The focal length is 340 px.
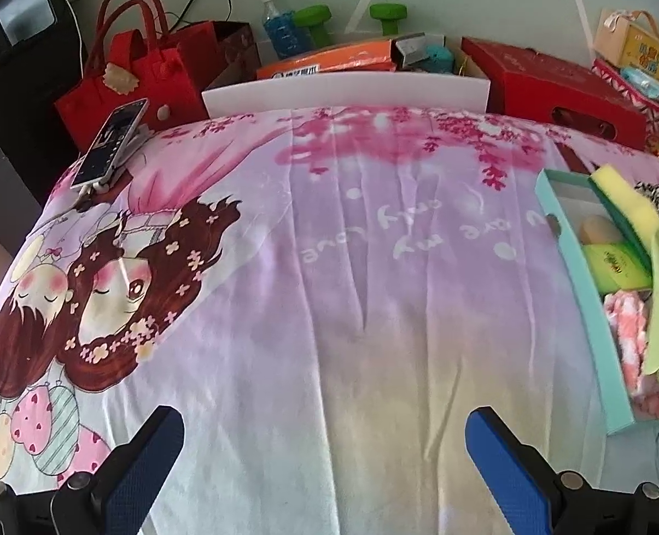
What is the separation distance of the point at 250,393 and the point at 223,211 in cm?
16.7

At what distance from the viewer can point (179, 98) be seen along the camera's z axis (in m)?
0.43

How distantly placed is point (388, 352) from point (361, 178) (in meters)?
0.17

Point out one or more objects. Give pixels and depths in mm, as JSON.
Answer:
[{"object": "printed sheet", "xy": [324, 293], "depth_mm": 221}, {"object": "phone", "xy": [110, 142], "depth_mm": 368}]

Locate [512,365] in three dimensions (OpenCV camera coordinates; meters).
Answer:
(0.112, 0.056, 0.176)

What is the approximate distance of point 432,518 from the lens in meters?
0.13

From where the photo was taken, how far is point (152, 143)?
0.41 m

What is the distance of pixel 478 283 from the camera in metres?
0.22

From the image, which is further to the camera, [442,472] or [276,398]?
[276,398]

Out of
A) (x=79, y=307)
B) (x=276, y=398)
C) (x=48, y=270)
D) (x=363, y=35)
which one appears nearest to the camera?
(x=276, y=398)

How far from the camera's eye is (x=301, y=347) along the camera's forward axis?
0.647 ft

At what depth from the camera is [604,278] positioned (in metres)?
0.18

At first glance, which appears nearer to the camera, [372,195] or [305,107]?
[372,195]

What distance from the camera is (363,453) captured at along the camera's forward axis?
156mm

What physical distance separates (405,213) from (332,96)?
0.25 m

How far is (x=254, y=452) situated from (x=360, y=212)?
0.633 ft

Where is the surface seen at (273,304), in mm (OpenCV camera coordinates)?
(-37, 24, 218)

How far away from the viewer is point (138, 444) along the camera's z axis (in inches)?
2.88
